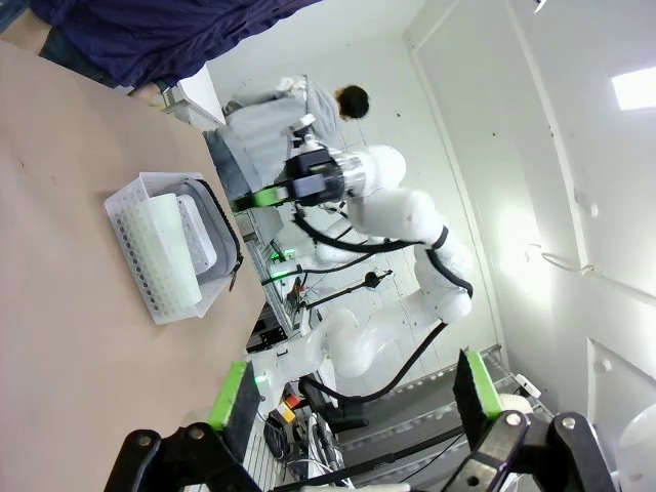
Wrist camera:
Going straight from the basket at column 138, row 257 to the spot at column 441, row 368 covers 3.73 m.
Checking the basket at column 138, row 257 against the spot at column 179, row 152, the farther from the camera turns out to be the spot at column 179, row 152.
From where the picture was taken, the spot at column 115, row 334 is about 0.39 m away.
